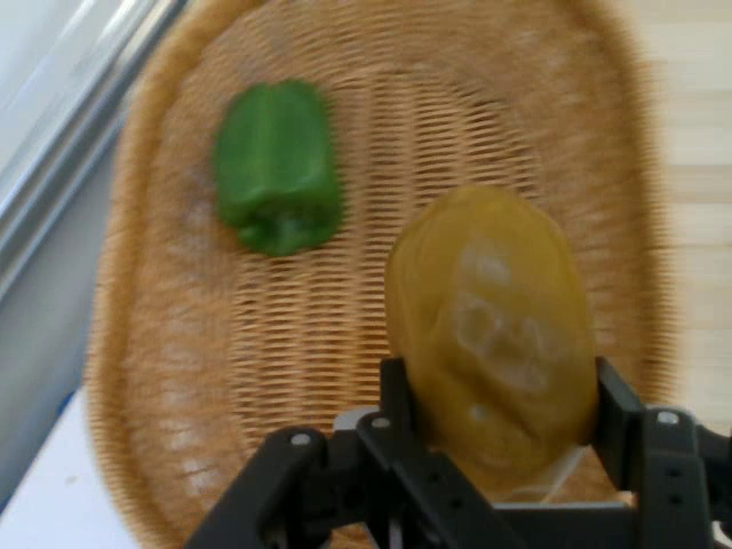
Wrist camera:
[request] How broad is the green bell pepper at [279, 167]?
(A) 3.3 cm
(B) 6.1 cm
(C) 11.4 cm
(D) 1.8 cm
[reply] B
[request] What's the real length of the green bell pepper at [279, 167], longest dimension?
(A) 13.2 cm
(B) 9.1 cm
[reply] B
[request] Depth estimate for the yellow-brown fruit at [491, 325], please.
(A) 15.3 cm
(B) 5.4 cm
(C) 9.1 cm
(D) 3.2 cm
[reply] A
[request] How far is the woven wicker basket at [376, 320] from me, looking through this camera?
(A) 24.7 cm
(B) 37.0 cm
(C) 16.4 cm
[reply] B
